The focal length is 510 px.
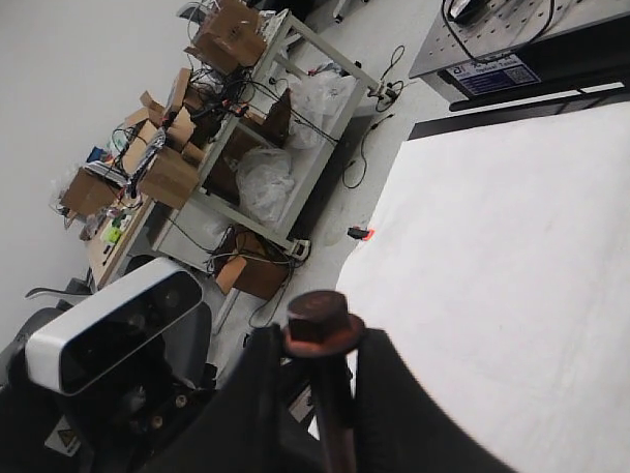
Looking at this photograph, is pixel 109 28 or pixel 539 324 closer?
pixel 539 324

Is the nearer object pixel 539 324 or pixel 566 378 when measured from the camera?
pixel 566 378

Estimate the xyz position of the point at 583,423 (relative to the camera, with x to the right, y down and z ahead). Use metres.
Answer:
(0.206, 0.143, 0.401)

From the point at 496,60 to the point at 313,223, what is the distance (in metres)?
2.096

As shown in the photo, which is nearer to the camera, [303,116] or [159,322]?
[159,322]

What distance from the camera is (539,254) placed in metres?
0.503

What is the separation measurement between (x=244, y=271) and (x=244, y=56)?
106.6cm

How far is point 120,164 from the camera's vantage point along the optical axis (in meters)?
3.003

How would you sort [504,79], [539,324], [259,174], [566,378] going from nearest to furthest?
1. [566,378]
2. [539,324]
3. [504,79]
4. [259,174]

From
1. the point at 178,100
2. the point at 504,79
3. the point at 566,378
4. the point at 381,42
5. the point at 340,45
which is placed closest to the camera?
the point at 566,378

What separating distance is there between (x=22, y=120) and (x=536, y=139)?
407.9 centimetres

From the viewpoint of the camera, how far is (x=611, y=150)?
48.9 cm

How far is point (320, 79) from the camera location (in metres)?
2.865

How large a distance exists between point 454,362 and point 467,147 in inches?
11.54

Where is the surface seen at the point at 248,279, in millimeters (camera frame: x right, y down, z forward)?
(-337, 221, 2606)

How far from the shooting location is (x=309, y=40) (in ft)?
8.254

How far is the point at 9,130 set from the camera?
373.8 cm

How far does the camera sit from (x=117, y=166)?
314.2 centimetres

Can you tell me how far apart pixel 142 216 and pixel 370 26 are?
6.429ft

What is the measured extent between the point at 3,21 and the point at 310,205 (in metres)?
2.839

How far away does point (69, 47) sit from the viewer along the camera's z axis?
3.929 meters

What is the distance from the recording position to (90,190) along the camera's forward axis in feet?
11.840

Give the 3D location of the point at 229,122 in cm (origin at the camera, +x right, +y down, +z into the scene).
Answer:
(-41.4, -54.8, 243.3)
